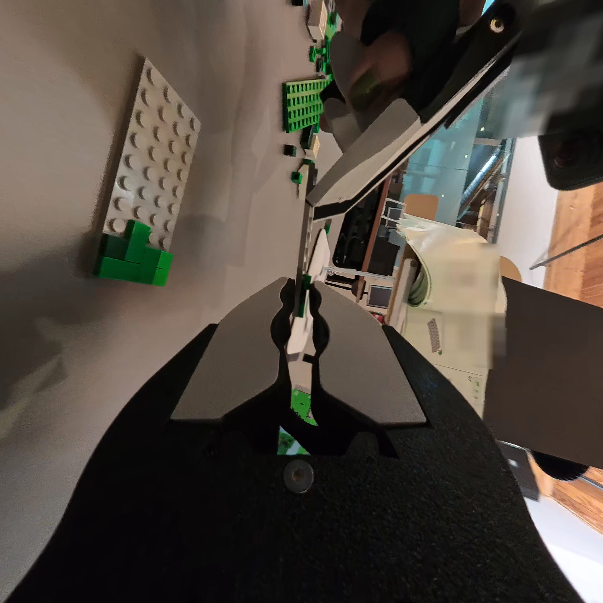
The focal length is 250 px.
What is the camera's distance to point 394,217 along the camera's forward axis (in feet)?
6.733

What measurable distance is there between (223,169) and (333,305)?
0.362ft

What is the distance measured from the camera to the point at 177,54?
0.344 ft

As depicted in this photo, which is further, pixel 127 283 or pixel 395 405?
pixel 127 283

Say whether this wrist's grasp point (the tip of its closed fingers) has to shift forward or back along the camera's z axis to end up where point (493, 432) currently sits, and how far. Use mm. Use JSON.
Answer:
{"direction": "forward", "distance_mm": 294}

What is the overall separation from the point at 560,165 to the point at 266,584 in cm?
22.7

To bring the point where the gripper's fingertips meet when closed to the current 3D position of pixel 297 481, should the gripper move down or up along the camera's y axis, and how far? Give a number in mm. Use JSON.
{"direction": "down", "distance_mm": 47}

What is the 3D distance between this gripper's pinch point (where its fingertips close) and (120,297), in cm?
8.5

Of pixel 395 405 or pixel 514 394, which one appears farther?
pixel 514 394

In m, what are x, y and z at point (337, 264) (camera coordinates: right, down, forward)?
(0.385, -0.392, 2.709)

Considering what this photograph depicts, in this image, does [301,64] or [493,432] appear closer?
[301,64]

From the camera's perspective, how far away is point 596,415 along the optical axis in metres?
0.458

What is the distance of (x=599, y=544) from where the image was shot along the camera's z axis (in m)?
2.169

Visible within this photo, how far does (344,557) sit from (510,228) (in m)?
4.864

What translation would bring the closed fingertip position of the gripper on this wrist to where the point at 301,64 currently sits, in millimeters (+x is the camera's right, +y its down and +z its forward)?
(-1, -189, 68)

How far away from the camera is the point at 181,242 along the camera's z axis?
0.134m

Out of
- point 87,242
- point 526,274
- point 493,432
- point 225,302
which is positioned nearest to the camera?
point 87,242

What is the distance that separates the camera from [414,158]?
4.485 m

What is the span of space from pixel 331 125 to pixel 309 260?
0.878 feet

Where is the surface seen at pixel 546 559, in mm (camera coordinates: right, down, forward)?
(42, 44, 43)

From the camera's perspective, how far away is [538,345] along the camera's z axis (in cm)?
46.0

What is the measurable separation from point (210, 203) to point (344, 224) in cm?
226.4

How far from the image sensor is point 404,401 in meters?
0.068

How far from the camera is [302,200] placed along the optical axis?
310 mm

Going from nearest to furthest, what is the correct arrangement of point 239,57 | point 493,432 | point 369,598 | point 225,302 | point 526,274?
point 369,598 < point 239,57 < point 225,302 < point 493,432 < point 526,274

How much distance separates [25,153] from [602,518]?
4.300 metres

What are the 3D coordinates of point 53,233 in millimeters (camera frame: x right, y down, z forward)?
(-78, -21, 80)
